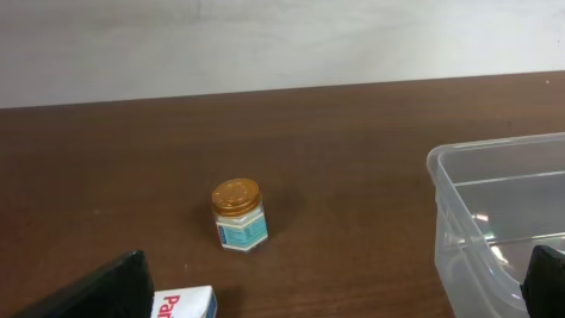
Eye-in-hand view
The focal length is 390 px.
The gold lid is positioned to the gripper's left.
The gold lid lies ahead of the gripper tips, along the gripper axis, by 18.3 cm.
